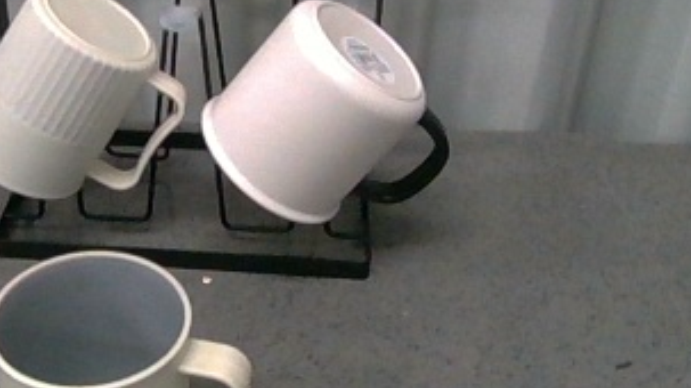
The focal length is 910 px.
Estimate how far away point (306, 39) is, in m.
0.452
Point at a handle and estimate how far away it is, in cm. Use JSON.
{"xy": [217, 361], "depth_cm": 36.7}
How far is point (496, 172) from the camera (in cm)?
64.6
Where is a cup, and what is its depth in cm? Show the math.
Location: (64, 74)
Edges: (16, 190), (132, 16)
Size in the image = sqrt((132 - 16)^2 + (190 - 16)^2) = 209 px
Actual size: about 11.5 cm
Depth = focal length * actual size / size in the image = 910 * 11.5 / 209 = 50.1 cm
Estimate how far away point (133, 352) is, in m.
0.435
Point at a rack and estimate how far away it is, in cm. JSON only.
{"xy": [163, 217], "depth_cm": 58.4}
